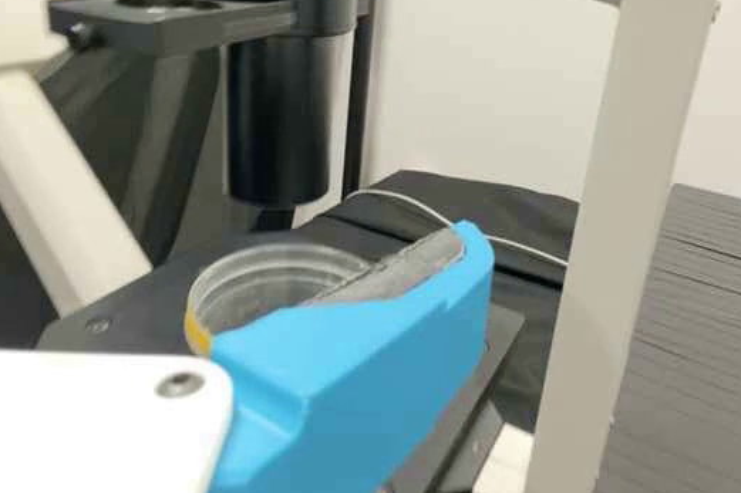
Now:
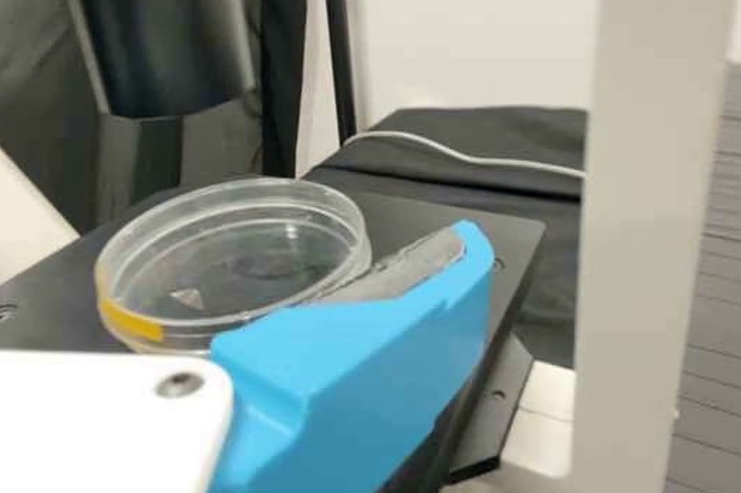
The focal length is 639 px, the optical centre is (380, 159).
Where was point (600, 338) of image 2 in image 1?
[554, 414]
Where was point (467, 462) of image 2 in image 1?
[448, 491]
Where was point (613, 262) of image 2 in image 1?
[570, 364]
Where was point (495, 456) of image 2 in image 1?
[469, 490]
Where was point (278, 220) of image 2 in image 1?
[317, 282]
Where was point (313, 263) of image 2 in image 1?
hidden
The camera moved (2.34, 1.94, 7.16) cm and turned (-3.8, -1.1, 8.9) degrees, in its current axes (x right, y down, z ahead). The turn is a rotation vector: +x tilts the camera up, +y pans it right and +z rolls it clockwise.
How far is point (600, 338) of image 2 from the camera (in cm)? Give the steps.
Match in image 1: (554, 414)
Lens distortion: small
Corrected for the turn = (554, 414) rotated by (3.8, 1.1, -8.9) degrees = (597, 337)
Parallax in x = 597 - 600 = -3 px, too small to triangulate
Depth by eye ≈ 14.3 cm
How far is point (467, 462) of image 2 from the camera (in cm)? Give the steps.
Match in image 1: (448, 491)
Lens distortion: small
Corrected for the turn = (448, 491) rotated by (3.8, 1.1, -8.9) degrees = (504, 425)
Parallax in x = 504 - 467 = 37 px
Pixels from centre = 504 - 380 = 124 px
Depth = (focal length · move right - pixels from centre · move ahead) / parallax = (639 · 2.34 - 124 · 7.16) / 37 = (1495.26 - 887.84) / 37 = 607.42 / 37 = 16.4 cm
